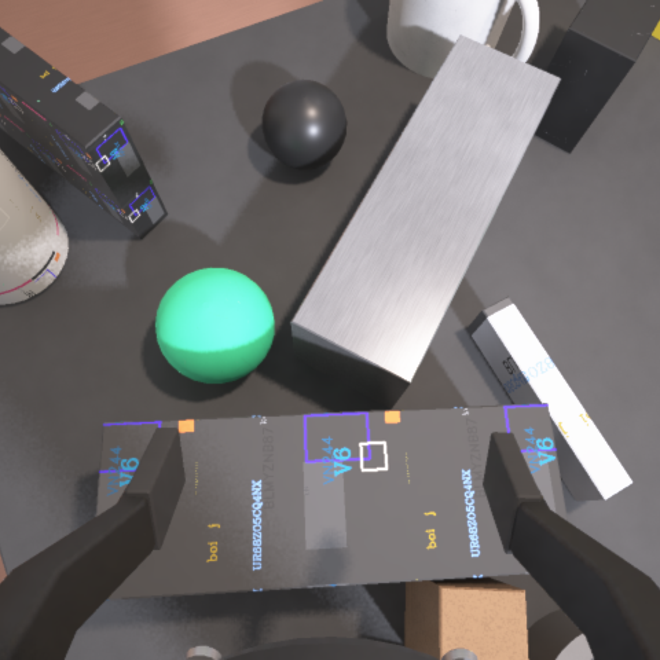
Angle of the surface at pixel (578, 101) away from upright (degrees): 0
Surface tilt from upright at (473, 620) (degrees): 90
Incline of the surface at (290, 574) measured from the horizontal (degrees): 0
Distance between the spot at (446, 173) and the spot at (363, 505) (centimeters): 19
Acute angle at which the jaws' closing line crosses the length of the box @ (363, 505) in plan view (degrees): 4
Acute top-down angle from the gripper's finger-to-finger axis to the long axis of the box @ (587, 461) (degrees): 61
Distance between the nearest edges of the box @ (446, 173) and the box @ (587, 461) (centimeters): 2
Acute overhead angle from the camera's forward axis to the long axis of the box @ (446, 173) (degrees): 23
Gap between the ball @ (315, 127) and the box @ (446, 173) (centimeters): 4
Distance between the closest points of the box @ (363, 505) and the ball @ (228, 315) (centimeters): 3
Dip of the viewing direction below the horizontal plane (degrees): 72
